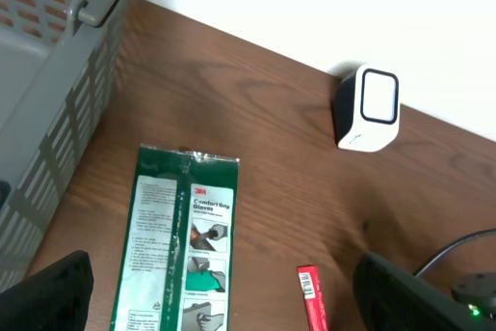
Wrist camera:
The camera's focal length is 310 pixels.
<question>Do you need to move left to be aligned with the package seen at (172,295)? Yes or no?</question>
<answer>Yes</answer>
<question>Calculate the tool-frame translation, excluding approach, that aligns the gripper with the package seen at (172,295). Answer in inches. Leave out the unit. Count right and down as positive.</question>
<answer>(-2.3, 9.6)</answer>
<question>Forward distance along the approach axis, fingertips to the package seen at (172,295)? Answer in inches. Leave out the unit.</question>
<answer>7.7</answer>
